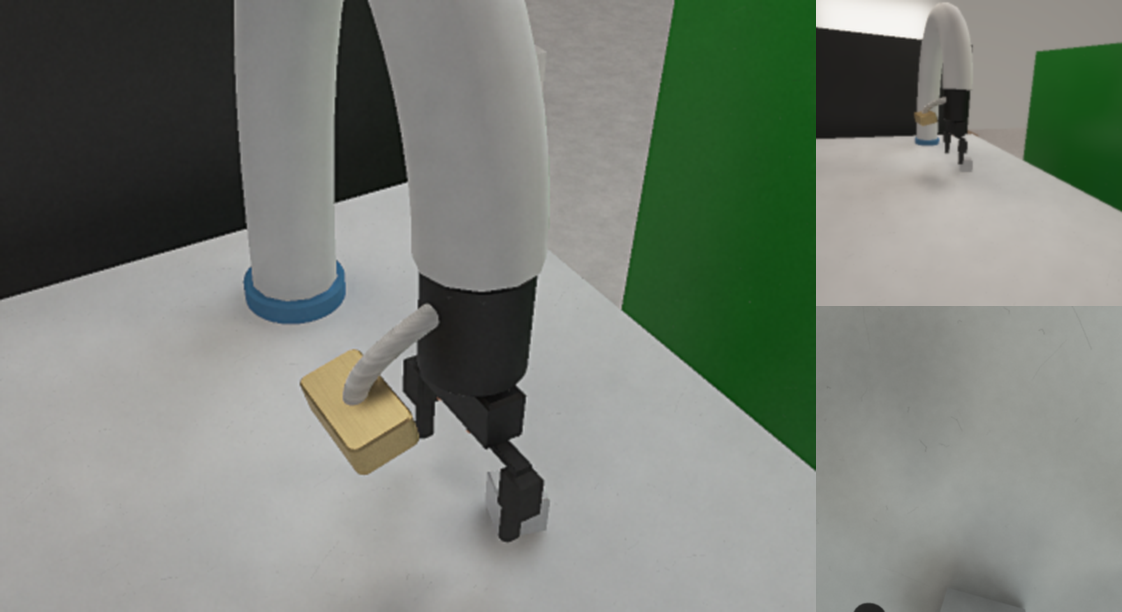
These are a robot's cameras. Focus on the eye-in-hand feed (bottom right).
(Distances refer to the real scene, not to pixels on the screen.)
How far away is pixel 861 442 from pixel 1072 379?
0.262ft

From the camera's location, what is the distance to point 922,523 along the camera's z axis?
0.140 m

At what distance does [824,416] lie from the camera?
0.441 feet

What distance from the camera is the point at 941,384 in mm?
126

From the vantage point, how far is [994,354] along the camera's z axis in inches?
4.79

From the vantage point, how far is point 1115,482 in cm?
12.7

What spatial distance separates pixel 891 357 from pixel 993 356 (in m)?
0.036

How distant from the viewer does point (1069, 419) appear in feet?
0.405

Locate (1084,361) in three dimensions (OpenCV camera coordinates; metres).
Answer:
(0.040, -0.034, 0.118)

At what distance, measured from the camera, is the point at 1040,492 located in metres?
0.131

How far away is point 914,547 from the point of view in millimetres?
143

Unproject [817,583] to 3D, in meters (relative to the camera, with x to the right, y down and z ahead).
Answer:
(-0.062, 0.051, 0.152)

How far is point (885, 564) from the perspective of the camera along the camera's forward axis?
0.479 ft

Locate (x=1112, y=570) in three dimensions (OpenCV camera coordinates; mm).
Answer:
(57, 45, 135)

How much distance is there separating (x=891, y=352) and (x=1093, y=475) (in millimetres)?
85
